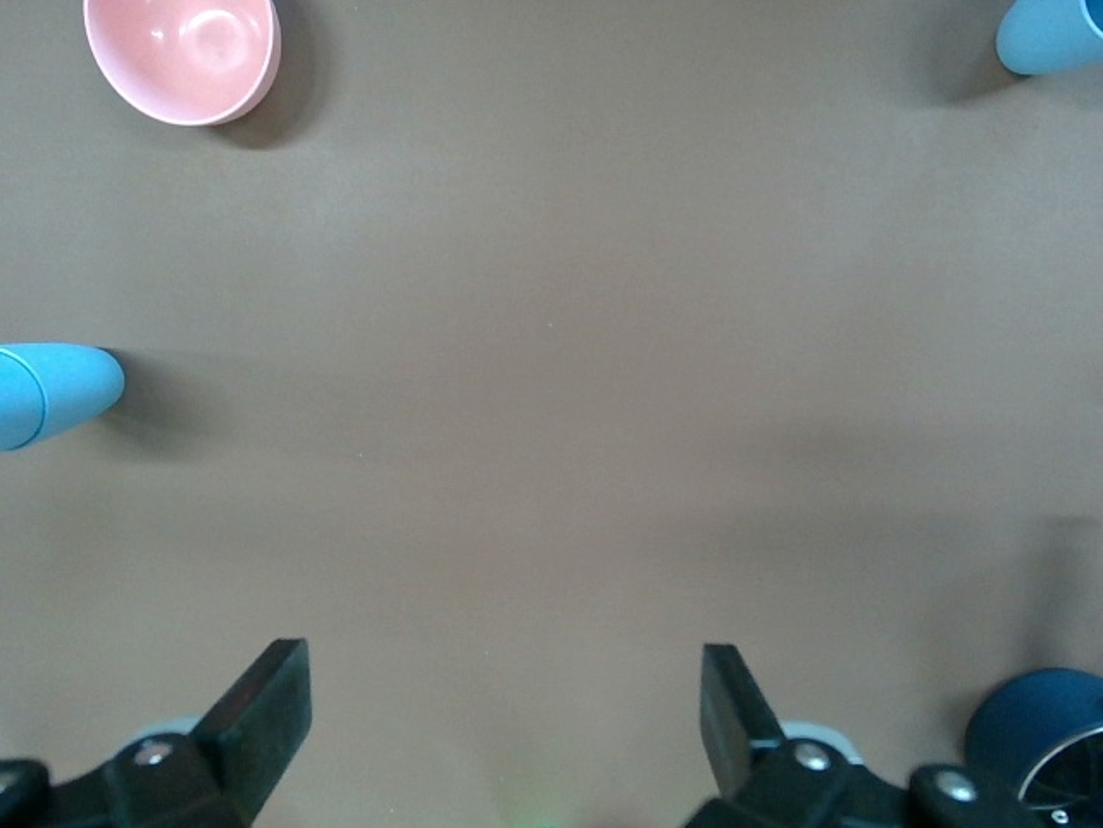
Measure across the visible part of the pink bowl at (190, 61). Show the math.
True size ≈ 13.0 cm
Opposite edges: (97, 62), (278, 62)
Size in pixels = 278 − 97 = 181 px
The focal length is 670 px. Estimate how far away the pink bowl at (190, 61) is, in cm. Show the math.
Depth = focal length × true size ÷ size in pixels = 670 × 13.0 ÷ 181 = 48.1 cm
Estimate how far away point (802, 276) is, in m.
0.544
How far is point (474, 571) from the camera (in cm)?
61.1
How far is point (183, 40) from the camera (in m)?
0.509
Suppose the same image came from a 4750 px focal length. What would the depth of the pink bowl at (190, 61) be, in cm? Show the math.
Depth = focal length × true size ÷ size in pixels = 4750 × 13.0 ÷ 181 = 341.2 cm
